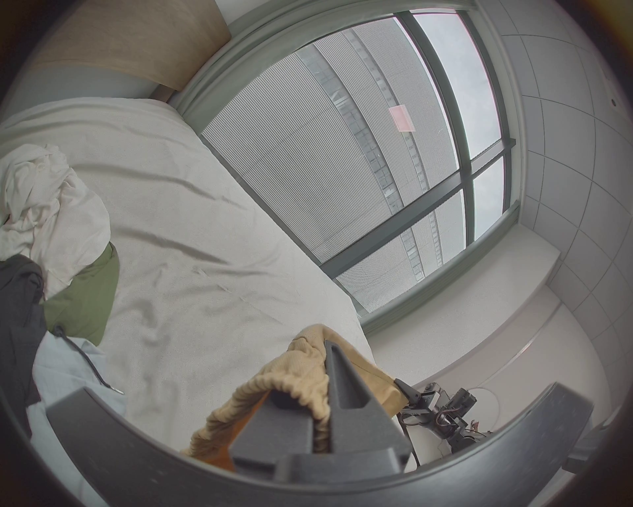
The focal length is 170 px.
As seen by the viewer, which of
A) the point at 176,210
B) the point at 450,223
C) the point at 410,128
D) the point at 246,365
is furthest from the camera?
the point at 450,223

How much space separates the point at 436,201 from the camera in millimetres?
1214

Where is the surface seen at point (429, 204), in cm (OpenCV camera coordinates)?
(93.9, -40.8, 123.5)

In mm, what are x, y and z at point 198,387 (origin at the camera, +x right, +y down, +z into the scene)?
(-190, 214, 195)

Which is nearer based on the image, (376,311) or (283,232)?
(283,232)

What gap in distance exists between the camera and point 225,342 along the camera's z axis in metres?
0.298

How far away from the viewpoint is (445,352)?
4.440 ft

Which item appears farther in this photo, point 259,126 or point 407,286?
point 407,286

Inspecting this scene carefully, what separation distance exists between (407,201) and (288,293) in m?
1.270

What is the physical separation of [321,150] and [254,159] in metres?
0.429

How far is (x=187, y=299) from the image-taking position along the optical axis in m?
0.277

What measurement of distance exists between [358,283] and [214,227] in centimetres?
140.1

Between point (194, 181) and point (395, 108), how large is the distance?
1.304m

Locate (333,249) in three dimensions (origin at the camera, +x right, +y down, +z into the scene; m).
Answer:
(0.144, -0.038, 1.439)

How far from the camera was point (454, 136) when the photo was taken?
3.403 ft

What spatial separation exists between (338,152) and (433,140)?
33.25 inches

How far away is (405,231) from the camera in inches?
54.71

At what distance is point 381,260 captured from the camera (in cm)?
151.6

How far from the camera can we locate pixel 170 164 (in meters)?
0.403

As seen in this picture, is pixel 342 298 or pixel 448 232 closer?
pixel 342 298

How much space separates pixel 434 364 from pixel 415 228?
1404mm

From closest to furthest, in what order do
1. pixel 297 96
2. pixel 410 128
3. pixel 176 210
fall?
pixel 176 210 → pixel 297 96 → pixel 410 128

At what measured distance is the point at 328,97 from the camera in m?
0.821
